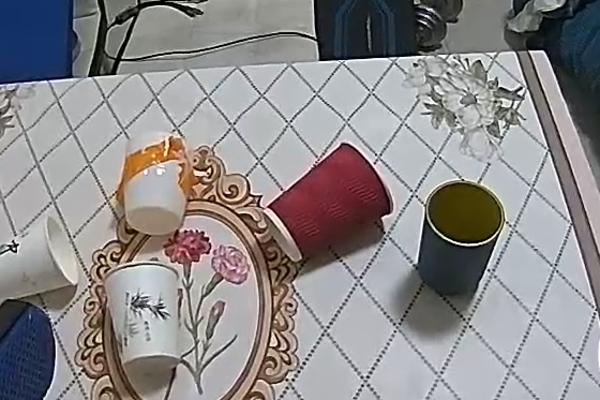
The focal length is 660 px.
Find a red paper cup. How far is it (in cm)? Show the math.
Pixel: (333, 211)
Opposite edges: (283, 248), (376, 171)
Size in pixels = sqrt((376 - 283)^2 + (248 - 171)^2) = 121 px
Actual size ≈ 12.0 cm
Depth = focal length * actual size / size in pixels = 660 * 12.0 / 121 = 65.5 cm
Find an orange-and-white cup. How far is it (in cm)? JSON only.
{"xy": [153, 188], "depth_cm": 66.8}
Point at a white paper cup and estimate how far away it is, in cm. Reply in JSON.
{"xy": [28, 260], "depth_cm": 60.6}
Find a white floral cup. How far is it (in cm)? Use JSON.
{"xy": [143, 313], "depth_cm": 56.9}
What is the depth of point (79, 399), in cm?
56.7
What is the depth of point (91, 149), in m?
0.79
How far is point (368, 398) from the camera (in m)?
0.58
